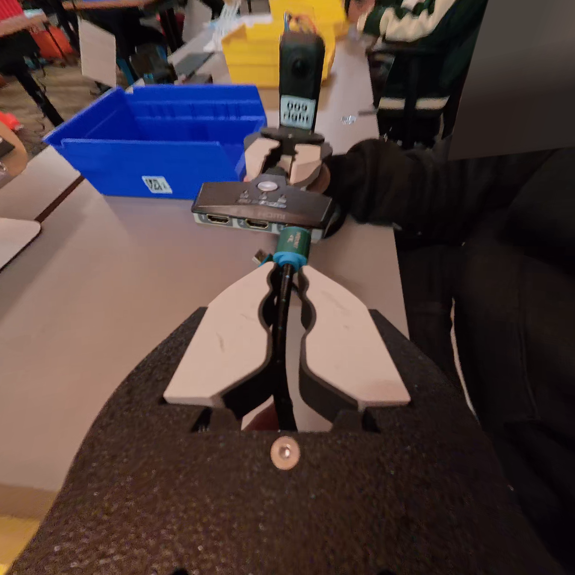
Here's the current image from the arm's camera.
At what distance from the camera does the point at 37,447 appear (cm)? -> 22.7 cm
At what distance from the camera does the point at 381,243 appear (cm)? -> 34.1 cm
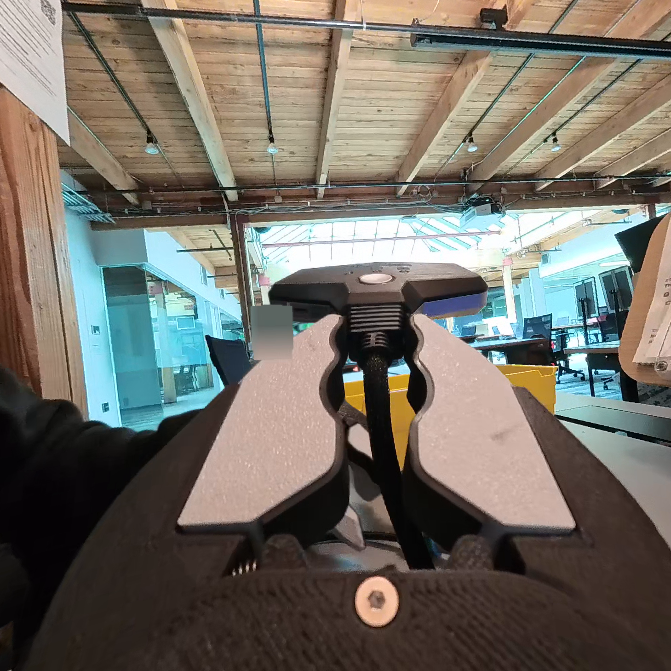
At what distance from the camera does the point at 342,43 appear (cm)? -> 286.7 cm
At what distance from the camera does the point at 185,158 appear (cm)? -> 477.6 cm
